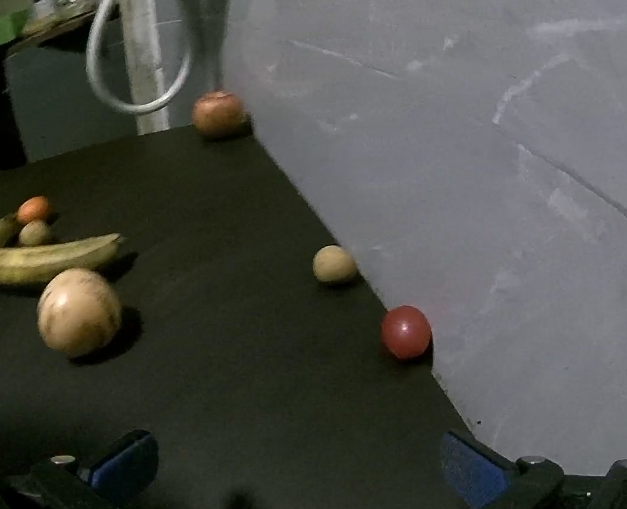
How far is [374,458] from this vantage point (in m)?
0.201

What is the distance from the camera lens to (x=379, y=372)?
0.247m

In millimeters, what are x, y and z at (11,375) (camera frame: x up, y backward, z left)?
(-71, -233, 197)

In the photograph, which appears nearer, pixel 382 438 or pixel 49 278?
pixel 382 438

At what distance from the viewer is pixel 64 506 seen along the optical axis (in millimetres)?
60

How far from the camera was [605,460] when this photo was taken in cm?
13.6

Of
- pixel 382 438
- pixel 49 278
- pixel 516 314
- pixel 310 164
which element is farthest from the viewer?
pixel 310 164

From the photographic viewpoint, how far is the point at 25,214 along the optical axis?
1.187 ft

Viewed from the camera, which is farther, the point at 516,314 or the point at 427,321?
the point at 427,321

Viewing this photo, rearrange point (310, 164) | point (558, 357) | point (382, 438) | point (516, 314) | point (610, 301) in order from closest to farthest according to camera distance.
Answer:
point (610, 301), point (558, 357), point (516, 314), point (382, 438), point (310, 164)

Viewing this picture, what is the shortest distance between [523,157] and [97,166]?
484 millimetres

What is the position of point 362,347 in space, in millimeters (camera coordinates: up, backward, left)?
(-55, -263, -30)

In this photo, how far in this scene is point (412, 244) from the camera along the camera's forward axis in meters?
0.258

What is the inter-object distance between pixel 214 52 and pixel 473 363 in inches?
27.05

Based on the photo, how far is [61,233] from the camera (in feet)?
1.214

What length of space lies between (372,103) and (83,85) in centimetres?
106.6

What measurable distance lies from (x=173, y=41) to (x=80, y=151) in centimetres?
32.5

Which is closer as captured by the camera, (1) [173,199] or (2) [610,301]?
(2) [610,301]

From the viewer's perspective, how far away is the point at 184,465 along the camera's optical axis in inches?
7.61

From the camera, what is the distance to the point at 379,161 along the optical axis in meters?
0.275

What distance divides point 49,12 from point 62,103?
101.9cm

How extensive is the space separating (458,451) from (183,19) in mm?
822

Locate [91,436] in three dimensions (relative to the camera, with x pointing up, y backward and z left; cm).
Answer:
(-9.4, -20.3, 12.0)
